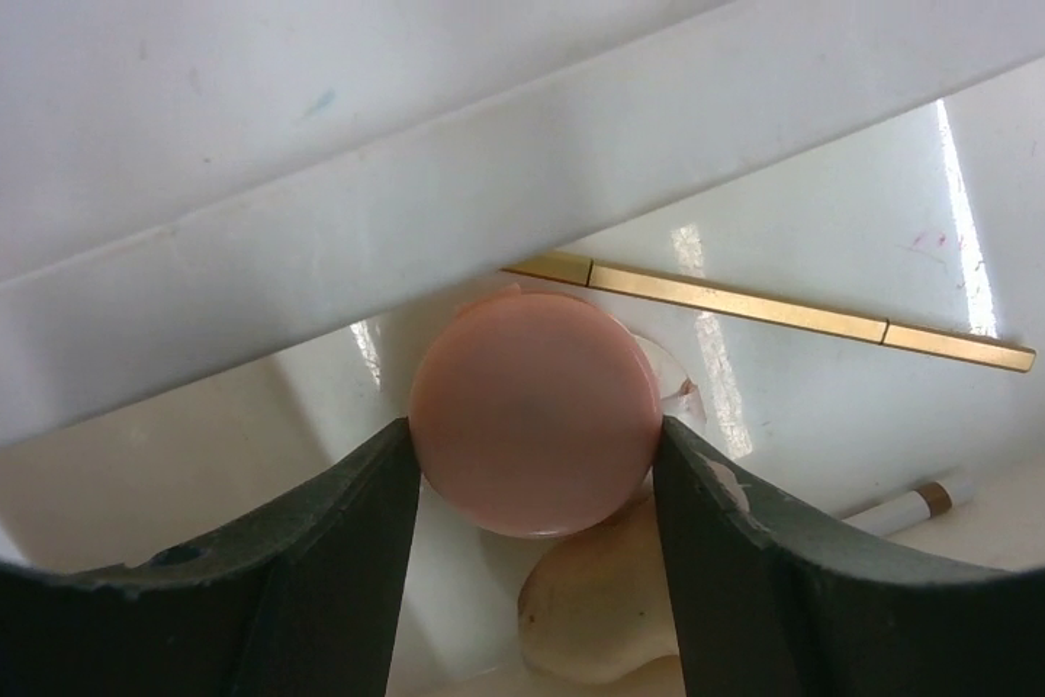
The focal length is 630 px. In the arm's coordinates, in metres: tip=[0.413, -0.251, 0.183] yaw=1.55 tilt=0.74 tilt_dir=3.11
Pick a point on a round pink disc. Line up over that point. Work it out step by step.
Round pink disc: pixel (534, 407)
Going straight down, the gripper lands at: (534, 428)
Offset right in the image ≈ 0.000 m
Offset up in the image ≈ 0.010 m
Image right, in the arm's axes = (cos(yaw), sin(yaw)) = (cos(1.55), sin(1.55)) = (0.021, 1.000)
Image up, in the arm's axes = (-sin(yaw), cos(yaw)) = (-1.000, 0.021)
Move = offset right × image right + offset up × image up = 0.000 × (0.021, 1.000) + 0.010 × (-1.000, 0.021) = (-0.010, 0.000) m
Target = tip + move = (0.413, -0.251) + (-0.010, 0.000) = (0.403, -0.251) m
Distance to move = √((-0.010)² + 0.000²) = 0.010 m
Lined up already (within 0.02 m)? 0.010 < 0.02, so yes
